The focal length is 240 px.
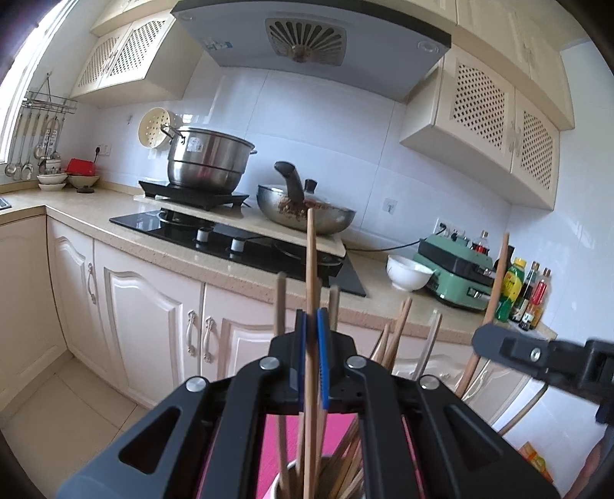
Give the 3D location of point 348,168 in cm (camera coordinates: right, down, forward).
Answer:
(16.7, -37.7, 94.4)

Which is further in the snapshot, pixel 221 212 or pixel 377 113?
pixel 377 113

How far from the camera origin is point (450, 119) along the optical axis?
22.72 inches

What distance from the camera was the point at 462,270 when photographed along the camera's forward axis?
596 millimetres

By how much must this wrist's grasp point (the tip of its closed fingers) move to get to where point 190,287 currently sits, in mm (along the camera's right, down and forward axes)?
(-262, 33, 347)

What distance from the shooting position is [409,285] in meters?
0.648

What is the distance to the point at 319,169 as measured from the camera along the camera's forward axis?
0.950 m

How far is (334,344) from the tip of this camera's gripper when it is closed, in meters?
0.041

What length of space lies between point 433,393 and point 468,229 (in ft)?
3.947

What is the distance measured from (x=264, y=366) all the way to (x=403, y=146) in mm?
1075

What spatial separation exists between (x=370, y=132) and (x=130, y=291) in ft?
3.474

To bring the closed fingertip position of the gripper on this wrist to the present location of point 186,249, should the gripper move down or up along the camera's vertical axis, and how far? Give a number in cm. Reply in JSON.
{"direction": "up", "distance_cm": 5.4}

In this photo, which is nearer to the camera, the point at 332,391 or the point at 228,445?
the point at 228,445

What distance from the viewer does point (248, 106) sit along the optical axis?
0.887 metres

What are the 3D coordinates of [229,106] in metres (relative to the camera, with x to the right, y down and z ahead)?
(-0.365, -0.694, 0.887)

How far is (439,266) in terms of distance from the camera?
678 millimetres

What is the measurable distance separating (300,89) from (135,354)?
47.80 inches

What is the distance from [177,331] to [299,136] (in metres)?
0.864

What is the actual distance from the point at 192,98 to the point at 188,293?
100.2 centimetres

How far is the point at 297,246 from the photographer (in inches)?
26.74

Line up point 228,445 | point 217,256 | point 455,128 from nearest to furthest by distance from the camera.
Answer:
point 228,445 → point 217,256 → point 455,128

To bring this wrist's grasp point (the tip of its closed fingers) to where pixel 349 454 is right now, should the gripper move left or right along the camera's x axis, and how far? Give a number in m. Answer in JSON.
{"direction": "right", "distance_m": 0.030}

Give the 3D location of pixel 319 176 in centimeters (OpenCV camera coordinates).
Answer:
(4.7, -33.9, 95.7)

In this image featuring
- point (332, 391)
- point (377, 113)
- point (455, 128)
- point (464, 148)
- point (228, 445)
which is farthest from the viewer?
point (377, 113)

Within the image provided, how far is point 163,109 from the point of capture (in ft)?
2.732

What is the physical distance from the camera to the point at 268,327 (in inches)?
19.48

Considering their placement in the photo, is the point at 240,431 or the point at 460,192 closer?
the point at 240,431
